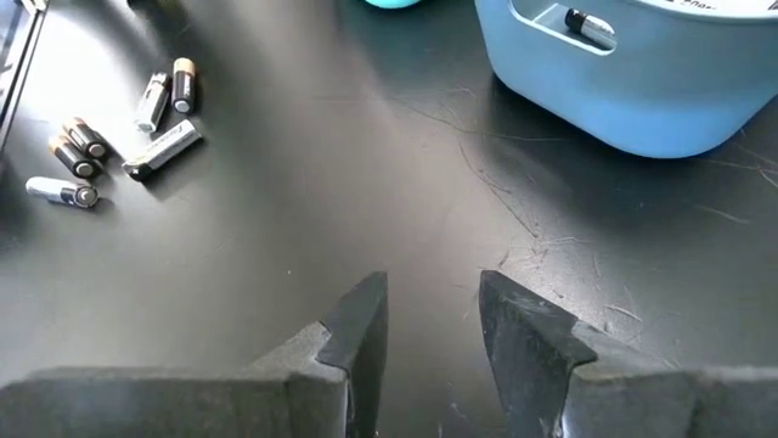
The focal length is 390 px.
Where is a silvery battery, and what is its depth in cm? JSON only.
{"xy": [182, 135], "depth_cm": 24.7}
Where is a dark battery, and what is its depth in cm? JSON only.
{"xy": [82, 168], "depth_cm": 25.9}
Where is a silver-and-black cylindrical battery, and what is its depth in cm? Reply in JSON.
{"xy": [185, 72], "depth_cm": 28.2}
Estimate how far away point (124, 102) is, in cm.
30.2
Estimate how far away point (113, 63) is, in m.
0.335
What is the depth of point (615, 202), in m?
0.170
